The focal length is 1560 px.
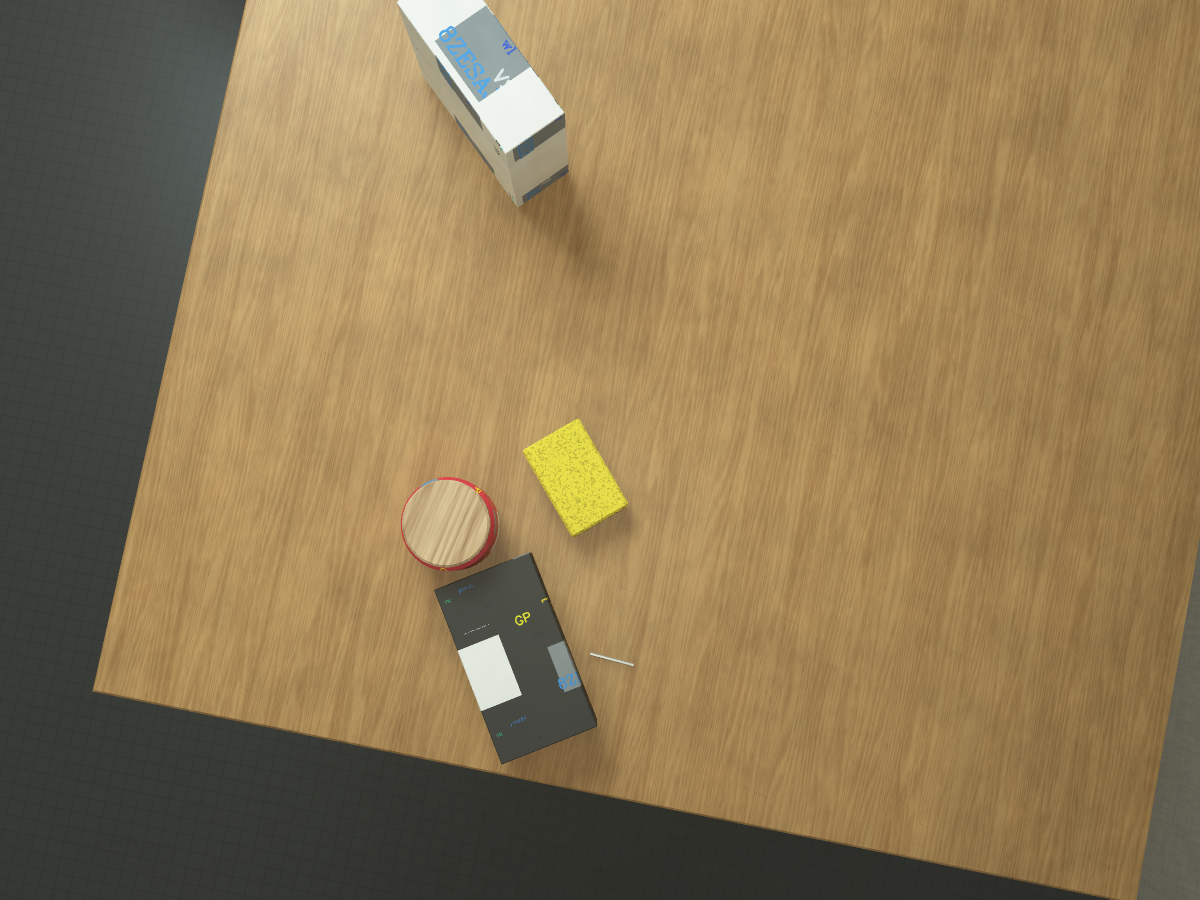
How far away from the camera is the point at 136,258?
92.24 inches

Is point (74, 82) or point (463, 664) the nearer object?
point (463, 664)

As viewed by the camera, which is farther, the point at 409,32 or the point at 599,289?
the point at 599,289

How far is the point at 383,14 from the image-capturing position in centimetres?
149.0

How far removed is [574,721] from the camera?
1.38 meters

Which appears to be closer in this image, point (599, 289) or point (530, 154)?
point (530, 154)

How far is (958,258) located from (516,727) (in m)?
0.60

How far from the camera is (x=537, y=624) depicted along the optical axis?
1.39 m

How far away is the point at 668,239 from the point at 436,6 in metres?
0.32

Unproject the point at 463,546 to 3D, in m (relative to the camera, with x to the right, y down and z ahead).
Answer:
(-0.119, 0.084, 1.359)

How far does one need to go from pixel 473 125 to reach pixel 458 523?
0.35 m

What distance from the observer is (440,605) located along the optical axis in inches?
54.69

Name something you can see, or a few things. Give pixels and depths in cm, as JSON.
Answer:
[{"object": "box", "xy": [516, 657], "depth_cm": 138.6}]

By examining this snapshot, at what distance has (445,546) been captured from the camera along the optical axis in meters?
1.36

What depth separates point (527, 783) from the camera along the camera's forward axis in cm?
229.2

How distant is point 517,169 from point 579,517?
31.9 cm

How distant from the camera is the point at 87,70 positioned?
7.749 ft

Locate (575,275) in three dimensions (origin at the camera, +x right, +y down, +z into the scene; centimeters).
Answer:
(-2.3, -16.5, 147.4)
